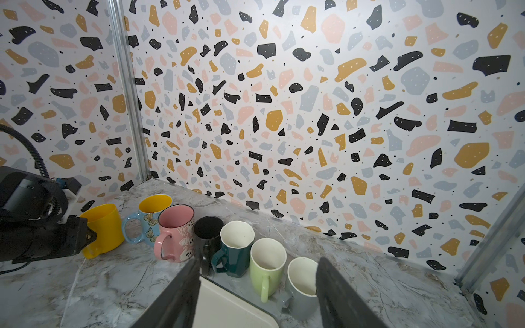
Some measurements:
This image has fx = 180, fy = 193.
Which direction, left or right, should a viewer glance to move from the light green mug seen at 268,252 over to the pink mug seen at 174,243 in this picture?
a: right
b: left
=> b: left
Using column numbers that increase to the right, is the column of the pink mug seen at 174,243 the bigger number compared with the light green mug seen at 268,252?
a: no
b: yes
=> a: no
